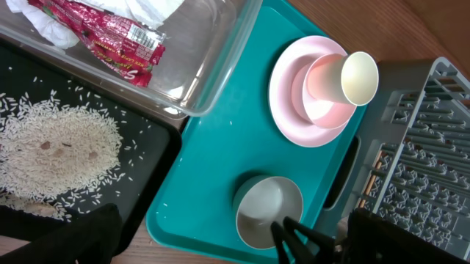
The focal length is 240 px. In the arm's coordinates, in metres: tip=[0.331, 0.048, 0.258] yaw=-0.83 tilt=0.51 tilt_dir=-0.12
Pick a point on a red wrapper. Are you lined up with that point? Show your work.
Red wrapper: pixel (123, 43)
Going straight down, the gripper lands at: (161, 133)
Error right in the image ≈ -0.043 m
Error up in the image ≈ 0.107 m
Image right, in the arm's axes = (cos(yaw), sin(yaw)) = (cos(-0.83), sin(-0.83)) = (0.675, -0.738)
Image up, in the arm's axes = (-sin(yaw), cos(yaw)) = (0.738, 0.675)
Move = error right × image right + error up × image up = -0.043 × (0.675, -0.738) + 0.107 × (0.738, 0.675) = (0.050, 0.104) m
New position = tip + move = (0.331, 0.048) + (0.050, 0.104) = (0.381, 0.152) m
Length of the move = √(0.050² + 0.104²) = 0.115 m
Lined up (within 0.02 m)? 0.115 ≥ 0.02, so no
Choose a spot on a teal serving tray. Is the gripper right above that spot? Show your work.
Teal serving tray: pixel (237, 147)
Going straight down, the gripper lands at: (161, 133)
Error right in the image ≈ 0.117 m
Error up in the image ≈ -0.028 m
Image right, in the arm's axes = (cos(yaw), sin(yaw)) = (cos(-0.83), sin(-0.83)) = (0.675, -0.738)
Image up, in the arm's axes = (-sin(yaw), cos(yaw)) = (0.738, 0.675)
Move = error right × image right + error up × image up = 0.117 × (0.675, -0.738) + (-0.028) × (0.738, 0.675) = (0.058, -0.105) m
New position = tip + move = (0.331, 0.048) + (0.058, -0.105) = (0.389, -0.057) m
Length of the move = √(0.058² + (-0.105)²) = 0.120 m
Lined up (within 0.02 m)? 0.120 ≥ 0.02, so no
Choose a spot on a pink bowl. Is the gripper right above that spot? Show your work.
Pink bowl: pixel (324, 113)
Going straight down, the gripper lands at: (161, 133)
Error right in the image ≈ 0.266 m
Error up in the image ≈ 0.027 m
Image right, in the arm's axes = (cos(yaw), sin(yaw)) = (cos(-0.83), sin(-0.83)) = (0.675, -0.738)
Image up, in the arm's axes = (-sin(yaw), cos(yaw)) = (0.738, 0.675)
Move = error right × image right + error up × image up = 0.266 × (0.675, -0.738) + 0.027 × (0.738, 0.675) = (0.199, -0.178) m
New position = tip + move = (0.331, 0.048) + (0.199, -0.178) = (0.530, -0.130) m
Length of the move = √(0.199² + (-0.178)²) = 0.267 m
Lined up (within 0.02 m)? 0.267 ≥ 0.02, so no
